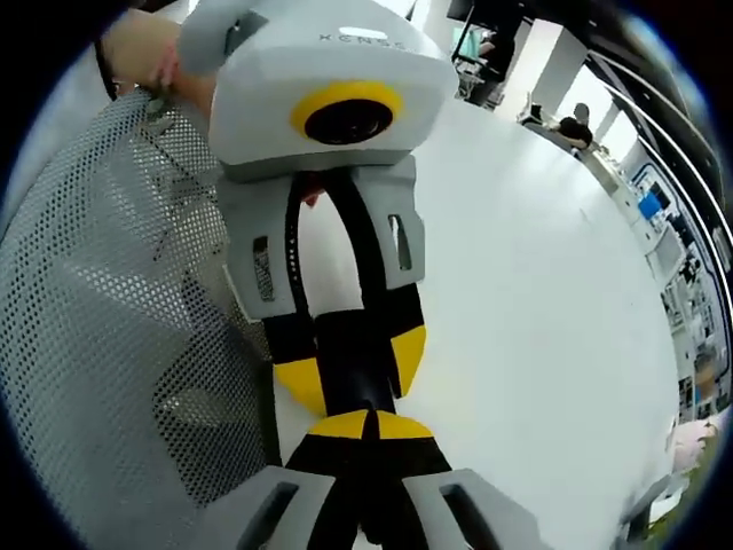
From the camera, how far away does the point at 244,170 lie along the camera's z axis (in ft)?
0.212

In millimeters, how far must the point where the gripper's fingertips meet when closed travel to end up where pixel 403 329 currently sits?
40

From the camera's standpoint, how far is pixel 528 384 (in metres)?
0.162

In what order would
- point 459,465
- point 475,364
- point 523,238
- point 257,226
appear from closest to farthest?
point 257,226
point 459,465
point 475,364
point 523,238

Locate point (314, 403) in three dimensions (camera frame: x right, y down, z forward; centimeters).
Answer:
(-2.8, 5.6, 11.2)

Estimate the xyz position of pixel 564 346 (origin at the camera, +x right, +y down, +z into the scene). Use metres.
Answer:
(0.202, 0.054, 0.185)

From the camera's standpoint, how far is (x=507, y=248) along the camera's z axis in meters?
0.227

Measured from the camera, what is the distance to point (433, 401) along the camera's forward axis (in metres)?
0.147

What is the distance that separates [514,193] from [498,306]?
0.711 ft

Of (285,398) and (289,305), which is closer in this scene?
(289,305)

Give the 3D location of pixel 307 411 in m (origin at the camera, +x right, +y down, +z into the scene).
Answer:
(-0.037, 0.071, 0.129)

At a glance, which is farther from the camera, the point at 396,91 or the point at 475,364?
the point at 475,364

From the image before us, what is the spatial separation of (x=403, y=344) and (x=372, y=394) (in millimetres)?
32

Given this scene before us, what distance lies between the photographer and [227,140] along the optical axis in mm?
45

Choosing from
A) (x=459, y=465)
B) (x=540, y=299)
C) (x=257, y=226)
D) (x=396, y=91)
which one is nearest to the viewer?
(x=396, y=91)

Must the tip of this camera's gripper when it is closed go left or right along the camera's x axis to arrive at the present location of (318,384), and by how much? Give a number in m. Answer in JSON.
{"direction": "left", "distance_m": 0.035}

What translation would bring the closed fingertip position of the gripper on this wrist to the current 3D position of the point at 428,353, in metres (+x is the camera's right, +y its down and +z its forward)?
(0.031, -0.014, 0.034)

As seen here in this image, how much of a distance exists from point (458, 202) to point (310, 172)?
0.200m

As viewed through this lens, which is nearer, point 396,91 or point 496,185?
point 396,91

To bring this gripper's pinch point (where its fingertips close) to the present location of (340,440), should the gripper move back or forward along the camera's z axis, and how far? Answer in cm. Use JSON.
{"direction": "back", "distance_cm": 5.2}

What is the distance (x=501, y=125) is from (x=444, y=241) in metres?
0.585

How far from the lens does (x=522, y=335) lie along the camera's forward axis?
0.182 m

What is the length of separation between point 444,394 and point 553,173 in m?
0.591

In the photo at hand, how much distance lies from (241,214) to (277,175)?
0.020 meters

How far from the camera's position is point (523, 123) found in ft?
5.970

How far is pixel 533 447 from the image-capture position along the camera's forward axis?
0.137 metres

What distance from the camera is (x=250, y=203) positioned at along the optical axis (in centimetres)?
7.9
